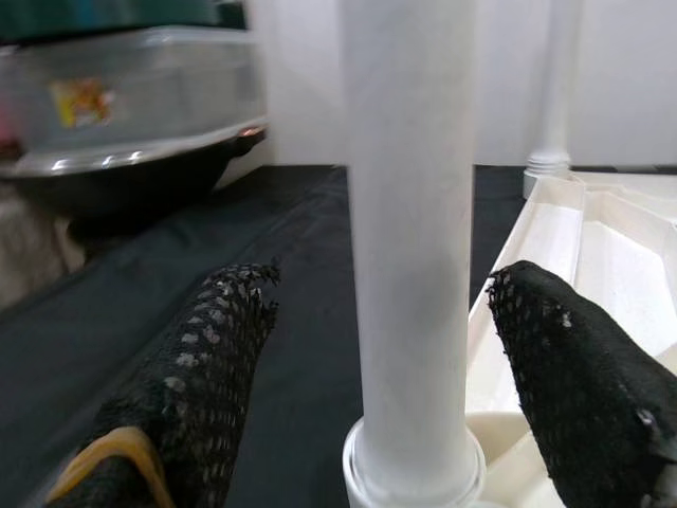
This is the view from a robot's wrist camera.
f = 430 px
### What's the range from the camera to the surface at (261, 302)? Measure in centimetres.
approx. 9.1 centimetres

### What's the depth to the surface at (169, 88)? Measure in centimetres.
approx. 50.8 centimetres

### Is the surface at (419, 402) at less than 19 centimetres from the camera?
yes

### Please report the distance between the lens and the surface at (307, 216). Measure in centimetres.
approx. 50.4 centimetres

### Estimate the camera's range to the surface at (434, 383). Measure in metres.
approx. 0.121 metres

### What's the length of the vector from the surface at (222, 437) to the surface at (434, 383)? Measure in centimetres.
approx. 7.2 centimetres

